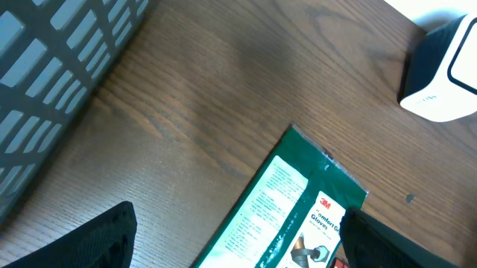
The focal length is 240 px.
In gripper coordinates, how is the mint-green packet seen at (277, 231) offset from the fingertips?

Right 4.1 centimeters; down 14.3 centimeters; forward 12.3 centimeters.

